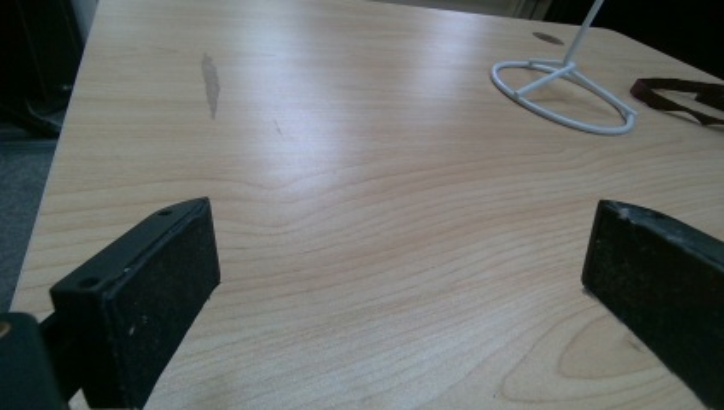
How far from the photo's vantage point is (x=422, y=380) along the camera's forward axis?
12.8 cm

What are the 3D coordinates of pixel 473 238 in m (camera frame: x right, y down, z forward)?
(0.056, 0.017, 0.187)

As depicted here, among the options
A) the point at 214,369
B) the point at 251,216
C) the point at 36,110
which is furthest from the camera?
the point at 36,110

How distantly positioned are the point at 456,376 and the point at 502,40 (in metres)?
0.453

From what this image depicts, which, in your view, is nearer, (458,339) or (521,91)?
(458,339)

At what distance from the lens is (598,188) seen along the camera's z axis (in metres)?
0.247

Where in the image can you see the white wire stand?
(557, 94)

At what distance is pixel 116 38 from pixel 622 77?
532mm

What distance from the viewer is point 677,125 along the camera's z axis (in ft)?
1.200

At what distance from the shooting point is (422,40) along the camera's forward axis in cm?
40.2

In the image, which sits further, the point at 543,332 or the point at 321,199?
the point at 321,199

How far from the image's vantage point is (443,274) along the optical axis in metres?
0.166

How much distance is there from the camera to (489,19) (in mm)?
534

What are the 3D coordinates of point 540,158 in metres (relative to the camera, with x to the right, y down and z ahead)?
(0.126, -0.034, 0.262)

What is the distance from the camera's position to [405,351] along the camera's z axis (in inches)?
5.33

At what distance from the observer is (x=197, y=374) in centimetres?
11.6

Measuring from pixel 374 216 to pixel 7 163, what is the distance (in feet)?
4.272

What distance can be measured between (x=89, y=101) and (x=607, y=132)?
1.235ft
